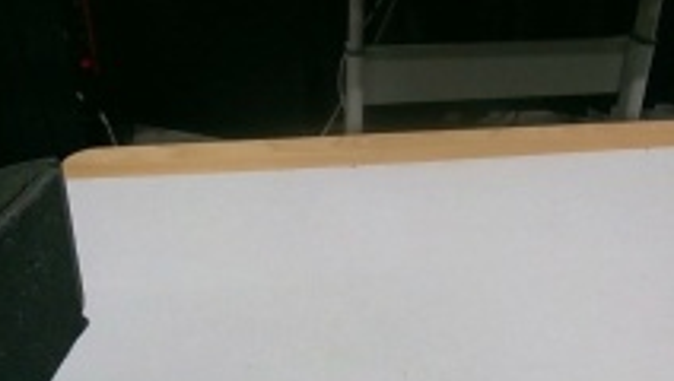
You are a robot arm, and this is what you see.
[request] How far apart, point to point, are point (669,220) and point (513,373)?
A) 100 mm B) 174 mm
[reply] B) 174 mm
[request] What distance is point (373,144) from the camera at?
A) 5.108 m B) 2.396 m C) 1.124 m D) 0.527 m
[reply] D) 0.527 m
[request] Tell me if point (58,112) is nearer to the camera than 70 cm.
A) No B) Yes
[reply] A) No
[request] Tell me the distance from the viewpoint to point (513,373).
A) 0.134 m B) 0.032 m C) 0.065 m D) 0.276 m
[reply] D) 0.276 m
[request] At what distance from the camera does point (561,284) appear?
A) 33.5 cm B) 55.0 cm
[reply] A) 33.5 cm
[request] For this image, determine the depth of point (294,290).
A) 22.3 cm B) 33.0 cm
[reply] B) 33.0 cm
